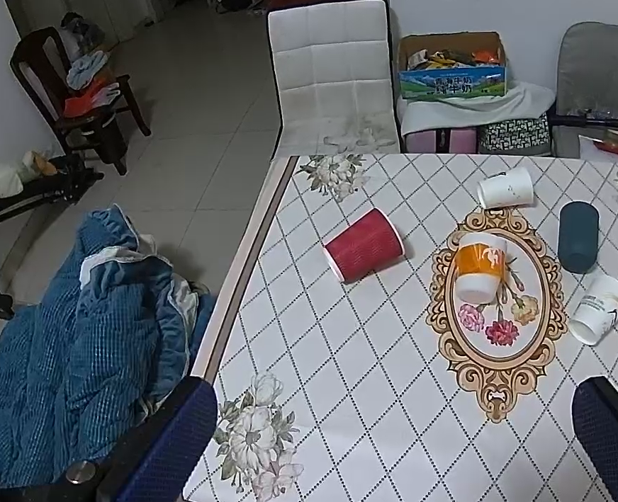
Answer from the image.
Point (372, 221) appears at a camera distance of 655 millimetres.
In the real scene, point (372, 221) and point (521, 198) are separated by 274 millimetres, point to point.
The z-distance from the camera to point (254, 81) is 2727 millimetres.
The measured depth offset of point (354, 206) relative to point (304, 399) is 213 millimetres.
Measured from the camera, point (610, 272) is 588 millimetres away.
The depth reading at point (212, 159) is 2245 millimetres.
